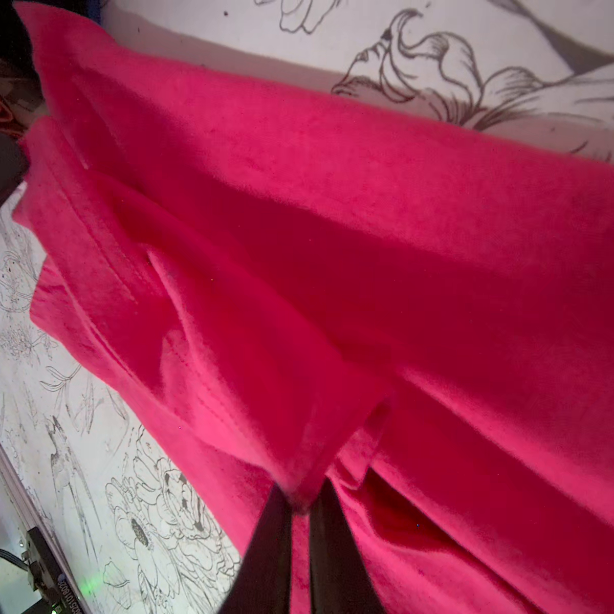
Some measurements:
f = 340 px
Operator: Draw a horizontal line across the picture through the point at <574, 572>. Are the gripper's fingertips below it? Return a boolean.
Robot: False
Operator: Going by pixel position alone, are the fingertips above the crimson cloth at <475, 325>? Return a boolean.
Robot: False
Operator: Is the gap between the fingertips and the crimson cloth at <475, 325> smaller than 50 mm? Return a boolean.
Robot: False
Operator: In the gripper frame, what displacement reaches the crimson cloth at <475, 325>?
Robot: 47 mm to the right / 40 mm up / 20 mm forward
